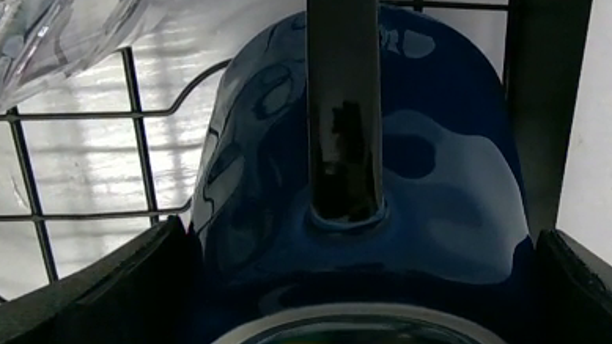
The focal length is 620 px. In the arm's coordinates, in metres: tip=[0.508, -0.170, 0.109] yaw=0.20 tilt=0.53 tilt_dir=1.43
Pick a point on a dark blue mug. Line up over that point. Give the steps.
Dark blue mug: pixel (361, 311)
Spot straight below the gripper: (368, 238)
Error right in the picture ≈ -0.007 m
Error up in the picture ≈ 0.011 m (as if seen from straight overhead; perspective puts the point's pixel below the landing spot)
Picture right, in the arm's axes = (cos(yaw), sin(yaw)) = (cos(0.20), sin(0.20)) = (0.980, 0.199)
Picture up, in the arm's axes = (-sin(yaw), cos(yaw)) = (-0.199, 0.980)
Move = error right * picture right + error up * picture up = -0.007 * (0.980, 0.199) + 0.011 * (-0.199, 0.980) = (-0.009, 0.009) m
Goal = tip + move = (0.508, -0.170) + (-0.009, 0.009) = (0.499, -0.161) m
Distance to move = sqrt((-0.009)^2 + 0.009^2) = 0.013 m
Lined up before moving (within 0.02 m)? 0.013 < 0.02, so yes
